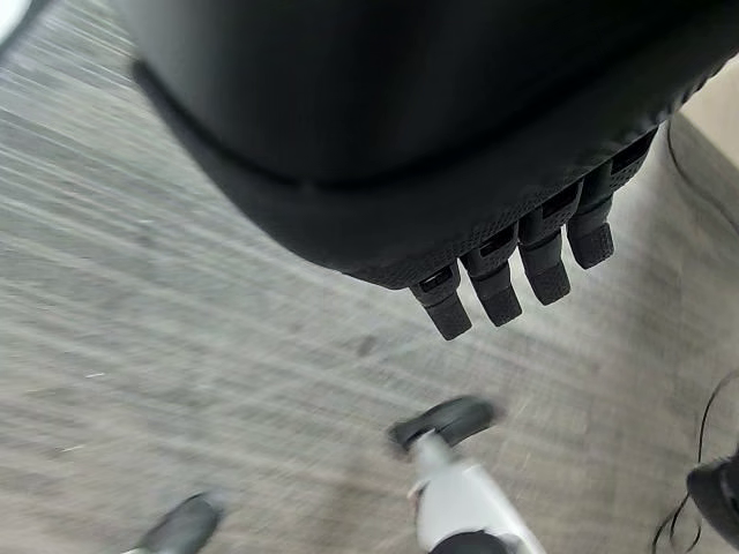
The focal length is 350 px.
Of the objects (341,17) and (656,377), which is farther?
(656,377)

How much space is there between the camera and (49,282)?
49.2 cm

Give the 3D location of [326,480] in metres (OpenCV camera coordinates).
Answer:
(-0.104, 0.329, 0.605)

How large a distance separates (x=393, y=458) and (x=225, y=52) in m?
0.690

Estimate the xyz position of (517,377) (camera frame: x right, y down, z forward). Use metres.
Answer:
(0.275, 0.184, 0.732)

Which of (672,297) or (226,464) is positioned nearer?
(226,464)

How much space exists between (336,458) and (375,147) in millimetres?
651

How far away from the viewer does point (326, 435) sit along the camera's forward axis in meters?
0.606

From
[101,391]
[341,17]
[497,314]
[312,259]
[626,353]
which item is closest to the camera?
[341,17]

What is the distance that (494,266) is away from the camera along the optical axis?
0.470 feet

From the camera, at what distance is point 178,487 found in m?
0.537

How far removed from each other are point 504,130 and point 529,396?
2.606 feet

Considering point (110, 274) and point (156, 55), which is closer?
point (156, 55)

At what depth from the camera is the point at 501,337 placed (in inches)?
28.32

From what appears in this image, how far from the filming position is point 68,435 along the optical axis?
499mm

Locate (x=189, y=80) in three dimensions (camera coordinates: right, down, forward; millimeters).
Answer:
(-29, -31, 52)

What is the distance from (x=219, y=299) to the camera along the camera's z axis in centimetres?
56.0

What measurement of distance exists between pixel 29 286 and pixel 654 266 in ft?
4.238

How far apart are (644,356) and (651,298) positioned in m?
0.154

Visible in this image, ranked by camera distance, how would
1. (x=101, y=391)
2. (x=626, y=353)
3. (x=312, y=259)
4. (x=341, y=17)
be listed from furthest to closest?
(x=626, y=353), (x=101, y=391), (x=312, y=259), (x=341, y=17)

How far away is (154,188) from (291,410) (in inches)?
16.17

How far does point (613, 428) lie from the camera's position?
859 mm

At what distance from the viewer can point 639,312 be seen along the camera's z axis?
904 millimetres
